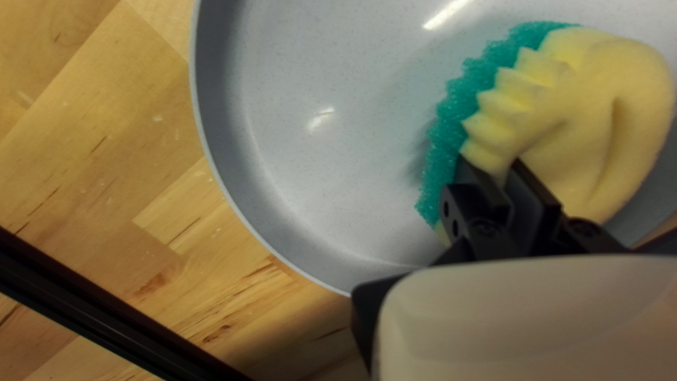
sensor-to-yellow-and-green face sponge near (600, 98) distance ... 13.5 cm.
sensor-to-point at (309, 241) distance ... 21.5 cm.
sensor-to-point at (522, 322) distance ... 6.6 cm.
